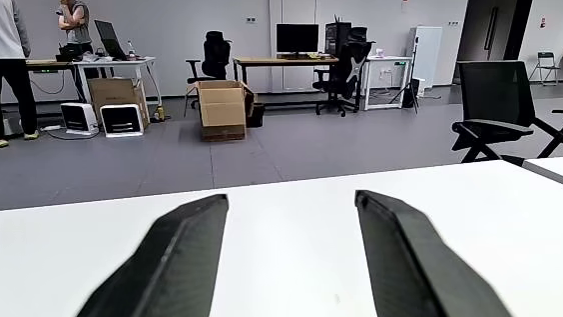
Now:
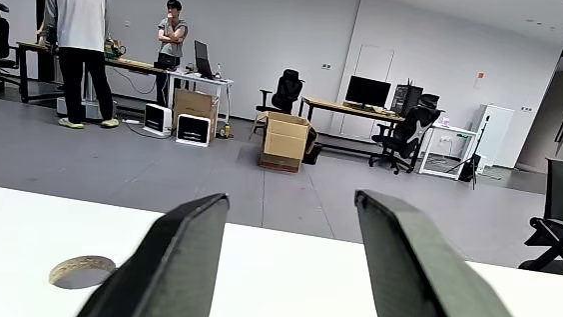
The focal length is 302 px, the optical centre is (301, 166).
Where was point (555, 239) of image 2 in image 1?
[475, 137]
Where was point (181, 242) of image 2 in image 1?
on the gripper
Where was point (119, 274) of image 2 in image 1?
on the gripper
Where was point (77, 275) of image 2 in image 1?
out of view
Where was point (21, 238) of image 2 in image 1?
out of view
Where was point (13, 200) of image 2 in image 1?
out of view
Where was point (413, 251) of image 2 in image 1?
on the gripper
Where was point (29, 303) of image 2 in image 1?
out of view
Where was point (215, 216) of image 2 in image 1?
on the gripper
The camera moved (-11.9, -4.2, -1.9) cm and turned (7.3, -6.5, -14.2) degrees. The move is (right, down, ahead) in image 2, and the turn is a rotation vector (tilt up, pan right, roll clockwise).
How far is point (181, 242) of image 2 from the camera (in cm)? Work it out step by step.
Same point in image 1: it moves with the camera, so can't triangulate
Estimated depth ≈ 6.8 cm
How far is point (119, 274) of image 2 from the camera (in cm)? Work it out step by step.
Same point in image 1: it moves with the camera, so can't triangulate
Estimated depth ≈ 6.0 cm
